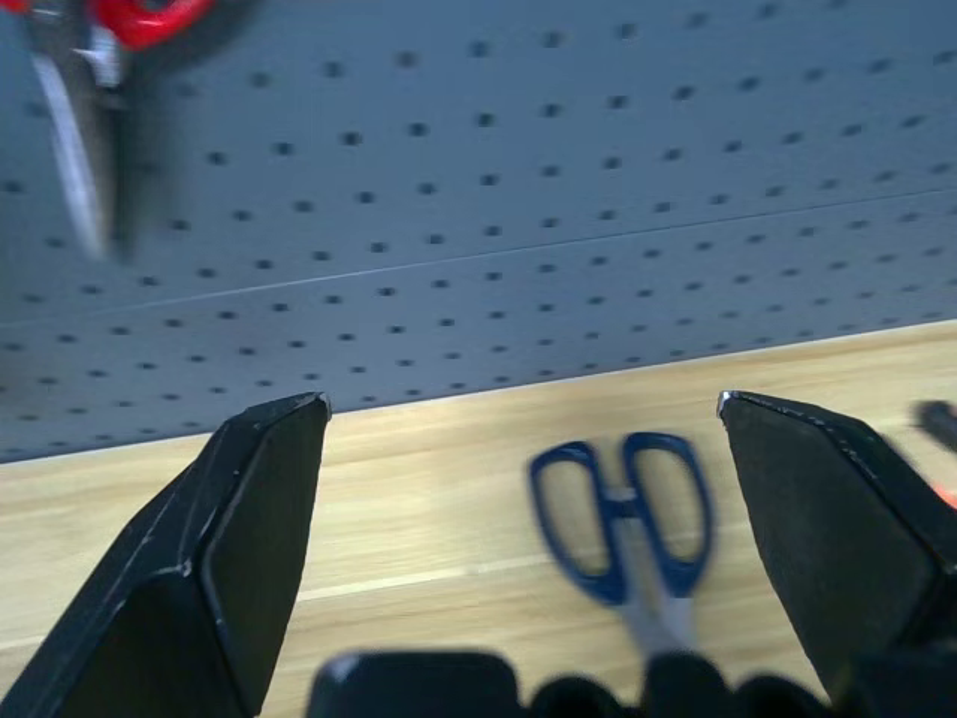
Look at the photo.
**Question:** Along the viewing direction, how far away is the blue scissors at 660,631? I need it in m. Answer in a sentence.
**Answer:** The depth of the blue scissors at 660,631 is 0.231 m.

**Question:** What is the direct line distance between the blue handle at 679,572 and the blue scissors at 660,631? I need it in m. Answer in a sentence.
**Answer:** Measured in 3D, the distance from the blue handle at 679,572 to the blue scissors at 660,631 is 0.027 m.

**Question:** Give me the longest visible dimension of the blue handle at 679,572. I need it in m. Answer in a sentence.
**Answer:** Measured along its longest side, the blue handle at 679,572 is about 0.070 m.

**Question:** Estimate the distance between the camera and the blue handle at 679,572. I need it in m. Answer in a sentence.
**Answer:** The z-distance from the camera to the blue handle at 679,572 is 0.246 m.

